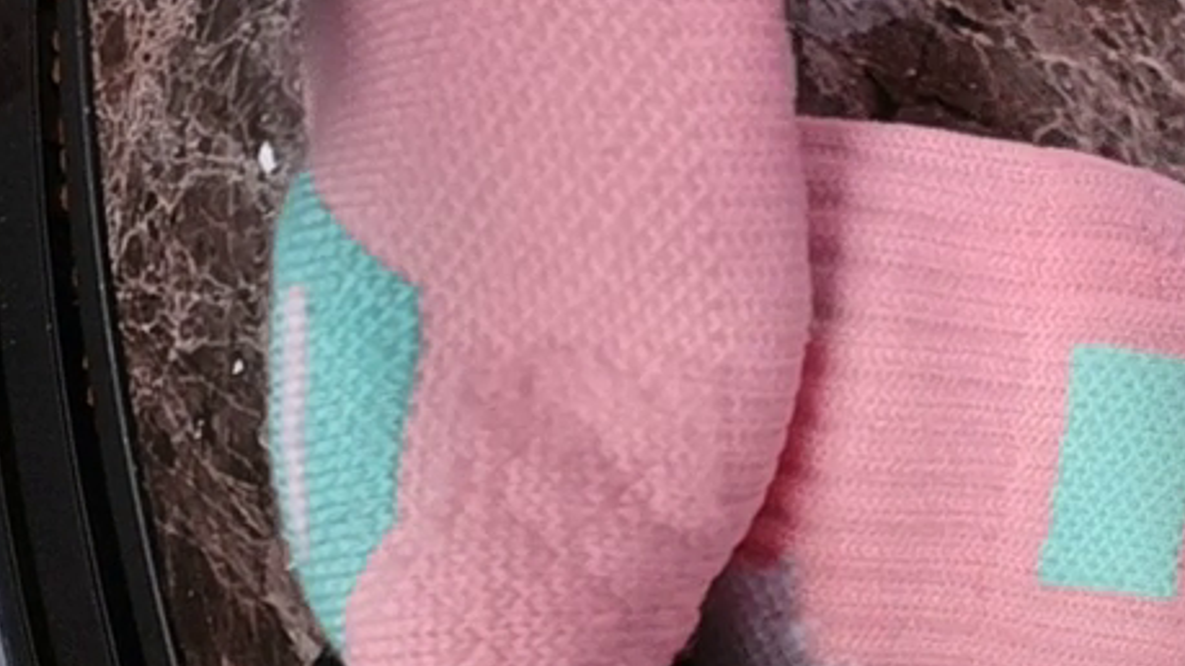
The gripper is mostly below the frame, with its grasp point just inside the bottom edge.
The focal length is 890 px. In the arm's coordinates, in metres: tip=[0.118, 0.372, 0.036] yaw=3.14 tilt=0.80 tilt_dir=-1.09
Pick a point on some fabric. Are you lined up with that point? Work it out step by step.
Fabric: at (961, 654)
Spot straight below the gripper: (502, 655)
Offset right in the image ≈ 0.042 m
Offset up in the image ≈ 0.000 m
Image right, in the arm's axes = (cos(yaw), sin(yaw)) = (cos(3.14), sin(3.14)) = (-1.000, 0.002)
Image up, in the arm's axes = (-sin(yaw), cos(yaw)) = (-0.002, -1.000)
Move = offset right × image right + offset up × image up = 0.042 × (-1.000, 0.002) + 0.000 × (-0.002, -1.000) = (-0.042, 0.000) m
Target = tip + move = (0.118, 0.372) + (-0.042, 0.000) = (0.076, 0.372) m
Distance to move = √((-0.042)² + 0.000²) = 0.042 m
Lined up (within 0.02 m)? 0.042 ≥ 0.02, so no
